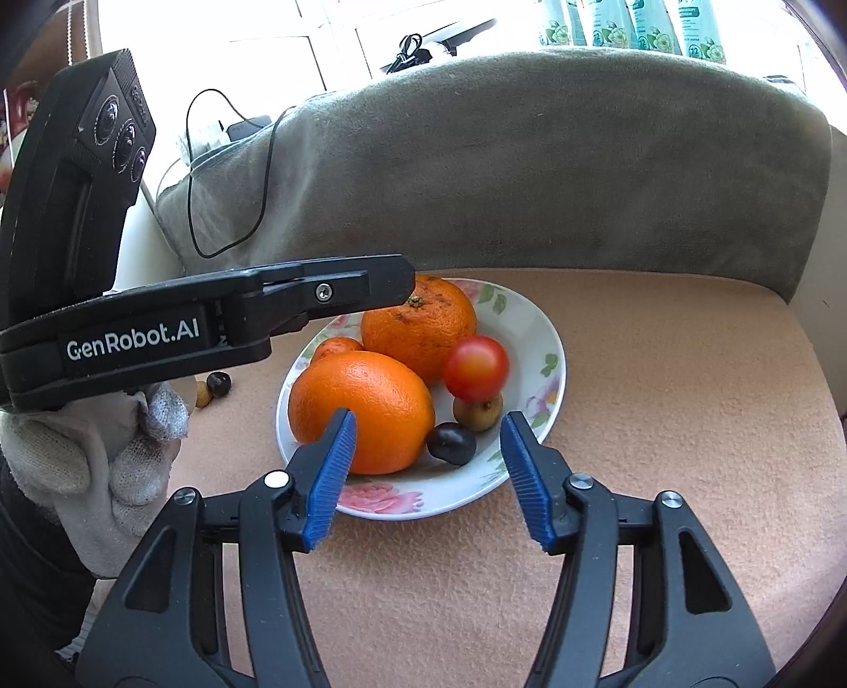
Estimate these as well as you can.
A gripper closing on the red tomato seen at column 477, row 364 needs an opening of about 2.8 centimeters.
